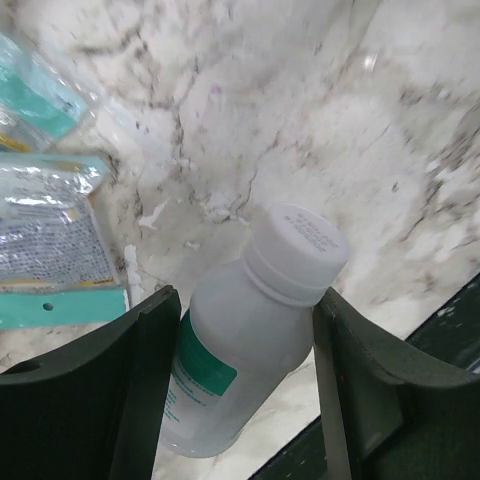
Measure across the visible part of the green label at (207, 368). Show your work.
Actual span ≈ 2.4 cm
Opposite edges: (179, 333), (225, 390)
Span in the image = √((225 - 179)² + (390 - 333)²) = 73 px
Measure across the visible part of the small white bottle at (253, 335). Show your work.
Actual span ≈ 4.1 cm
Opposite edges: (189, 308), (304, 358)
Span in the image = √((304 - 189)² + (358 - 308)²) = 125 px
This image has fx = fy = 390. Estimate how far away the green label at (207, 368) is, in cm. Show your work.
Distance from the camera = focal length × actual span / span in the image = 390 × 2.4 / 73 = 12.8 cm
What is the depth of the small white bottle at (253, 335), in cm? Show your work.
Distance from the camera = focal length × actual span / span in the image = 390 × 4.1 / 125 = 12.8 cm
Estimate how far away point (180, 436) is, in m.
0.143
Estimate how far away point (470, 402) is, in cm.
4.3
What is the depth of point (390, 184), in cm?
21.6
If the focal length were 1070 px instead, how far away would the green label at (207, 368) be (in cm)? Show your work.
Distance from the camera = focal length × actual span / span in the image = 1070 × 2.4 / 73 = 35.2 cm
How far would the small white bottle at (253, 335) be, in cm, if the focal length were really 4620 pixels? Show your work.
Distance from the camera = focal length × actual span / span in the image = 4620 × 4.1 / 125 = 151.5 cm
